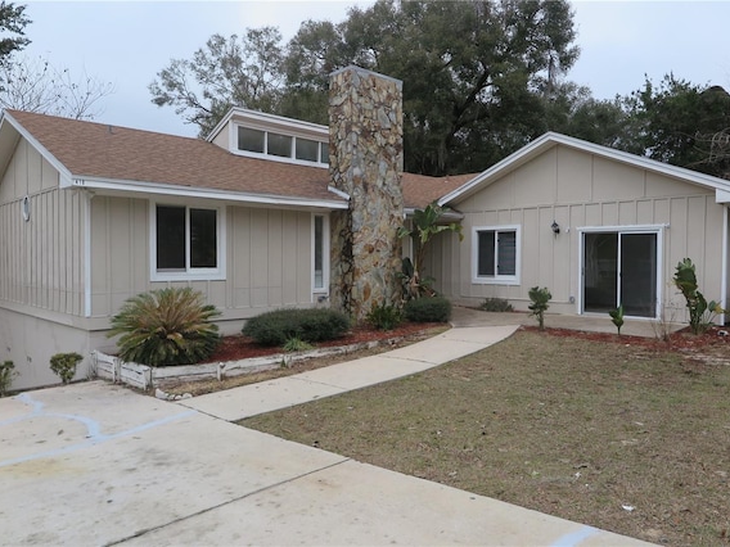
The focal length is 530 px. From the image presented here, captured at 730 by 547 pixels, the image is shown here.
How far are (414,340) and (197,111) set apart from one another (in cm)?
2964

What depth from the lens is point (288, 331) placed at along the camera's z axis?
9544 mm

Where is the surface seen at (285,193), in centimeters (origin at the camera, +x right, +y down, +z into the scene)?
(-168, -172, 1146)

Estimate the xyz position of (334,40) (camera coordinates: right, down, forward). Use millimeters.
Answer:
(-1740, -13537, 31046)

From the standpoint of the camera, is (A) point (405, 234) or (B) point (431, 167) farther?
(B) point (431, 167)

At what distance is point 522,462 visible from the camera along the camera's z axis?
4.51 metres

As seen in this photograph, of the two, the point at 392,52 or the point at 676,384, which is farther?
the point at 392,52

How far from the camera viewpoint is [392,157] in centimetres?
1322

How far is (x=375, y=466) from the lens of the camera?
450 centimetres

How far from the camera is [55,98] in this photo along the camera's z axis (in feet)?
74.6

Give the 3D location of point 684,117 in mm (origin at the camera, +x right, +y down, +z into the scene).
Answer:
(13615, -6657, 22299)

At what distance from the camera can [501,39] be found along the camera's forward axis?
27647 millimetres

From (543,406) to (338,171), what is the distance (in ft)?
27.2

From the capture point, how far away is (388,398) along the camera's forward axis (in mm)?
6611

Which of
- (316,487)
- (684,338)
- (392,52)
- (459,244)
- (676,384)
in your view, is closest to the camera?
(316,487)

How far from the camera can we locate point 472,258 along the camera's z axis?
15457 mm

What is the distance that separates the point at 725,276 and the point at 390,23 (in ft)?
80.5

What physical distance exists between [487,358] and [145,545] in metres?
6.47

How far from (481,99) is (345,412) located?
26149 mm

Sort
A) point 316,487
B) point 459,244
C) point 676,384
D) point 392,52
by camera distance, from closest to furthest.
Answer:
point 316,487 < point 676,384 < point 459,244 < point 392,52

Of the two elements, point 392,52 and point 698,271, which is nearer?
point 698,271

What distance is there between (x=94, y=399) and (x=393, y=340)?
17.6 ft

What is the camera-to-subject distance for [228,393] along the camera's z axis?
23.2 feet
